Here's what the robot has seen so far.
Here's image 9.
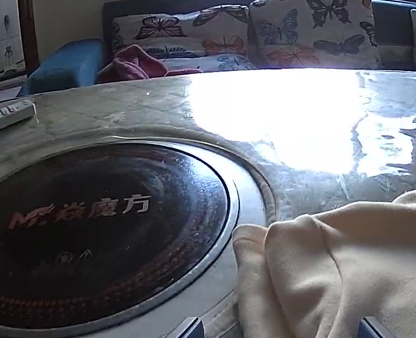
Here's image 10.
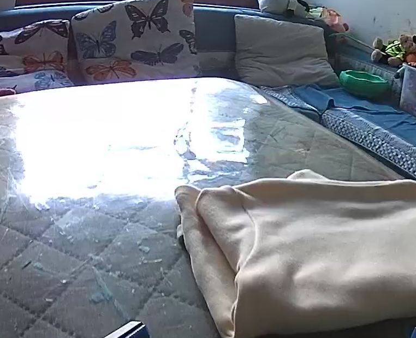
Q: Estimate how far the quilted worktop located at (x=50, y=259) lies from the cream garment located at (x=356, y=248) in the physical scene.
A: The direct distance between the cream garment located at (x=356, y=248) and the quilted worktop located at (x=50, y=259) works out to 7.9 inches.
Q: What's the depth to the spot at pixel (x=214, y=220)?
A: In camera coordinates, the spot at pixel (x=214, y=220) has a depth of 10.8 inches.
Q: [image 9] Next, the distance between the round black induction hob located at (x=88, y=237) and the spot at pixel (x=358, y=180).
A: Straight-line distance, the round black induction hob located at (x=88, y=237) to the spot at pixel (x=358, y=180): 8.1 inches.
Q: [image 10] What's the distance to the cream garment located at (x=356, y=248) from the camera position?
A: The cream garment located at (x=356, y=248) lies at roughly 9.5 inches from the camera.
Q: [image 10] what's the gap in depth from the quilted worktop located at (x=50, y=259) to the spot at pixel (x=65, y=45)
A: Relative to the camera, the spot at pixel (x=65, y=45) is deeper than the quilted worktop located at (x=50, y=259) by 59.4 inches.
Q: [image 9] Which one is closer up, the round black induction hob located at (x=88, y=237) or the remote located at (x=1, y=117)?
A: Checking the round black induction hob located at (x=88, y=237) against the remote located at (x=1, y=117), the one with less depth is the round black induction hob.
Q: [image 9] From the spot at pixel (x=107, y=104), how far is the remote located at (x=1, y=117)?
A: Straight-line distance, the spot at pixel (x=107, y=104) to the remote located at (x=1, y=117): 5.5 inches.
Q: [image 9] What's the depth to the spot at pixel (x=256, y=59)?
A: The distance from the camera to the spot at pixel (x=256, y=59) is 71.9 inches.
